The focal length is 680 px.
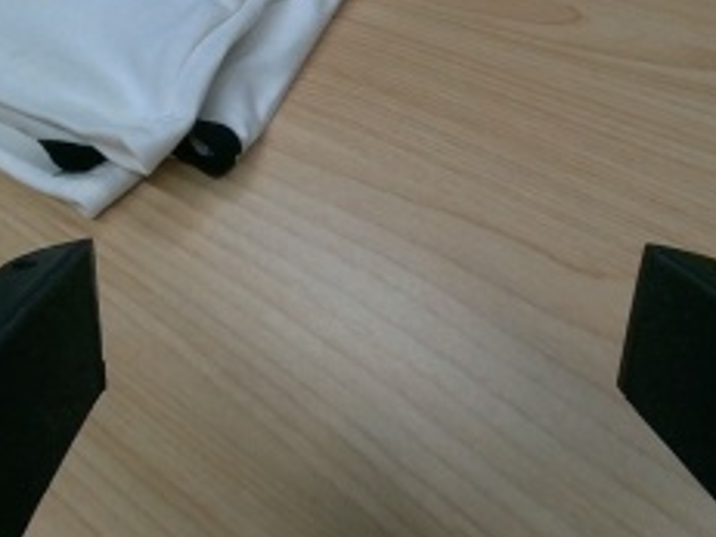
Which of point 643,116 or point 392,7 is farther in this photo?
point 392,7

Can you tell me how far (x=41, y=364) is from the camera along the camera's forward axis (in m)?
0.08

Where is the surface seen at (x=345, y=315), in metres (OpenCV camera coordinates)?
(-0.003, 0.012, 0.171)

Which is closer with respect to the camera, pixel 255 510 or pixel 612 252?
pixel 255 510

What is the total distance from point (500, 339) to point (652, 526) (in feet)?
0.16

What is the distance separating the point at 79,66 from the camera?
20.3cm

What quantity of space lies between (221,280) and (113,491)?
58 mm

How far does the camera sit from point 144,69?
19.9 centimetres

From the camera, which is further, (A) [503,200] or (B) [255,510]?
(A) [503,200]

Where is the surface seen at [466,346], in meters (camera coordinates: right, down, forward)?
(0.026, 0.018, 0.166)

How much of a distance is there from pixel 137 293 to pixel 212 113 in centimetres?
6.0

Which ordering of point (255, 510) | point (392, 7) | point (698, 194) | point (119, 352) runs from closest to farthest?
point (255, 510) < point (119, 352) < point (698, 194) < point (392, 7)

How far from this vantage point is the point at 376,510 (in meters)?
0.14

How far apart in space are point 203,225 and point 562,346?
0.328 ft

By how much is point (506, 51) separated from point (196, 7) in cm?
10.3

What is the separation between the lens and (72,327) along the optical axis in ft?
0.28

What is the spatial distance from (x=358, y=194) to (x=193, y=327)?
0.06 metres

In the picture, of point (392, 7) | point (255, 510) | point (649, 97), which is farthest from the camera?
point (392, 7)

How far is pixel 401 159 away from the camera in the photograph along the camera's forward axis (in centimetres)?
20.0

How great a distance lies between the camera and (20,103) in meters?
0.19

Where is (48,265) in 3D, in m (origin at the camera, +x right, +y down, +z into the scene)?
(-0.040, 0.000, 0.083)

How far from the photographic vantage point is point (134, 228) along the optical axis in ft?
0.62

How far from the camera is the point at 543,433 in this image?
0.504ft
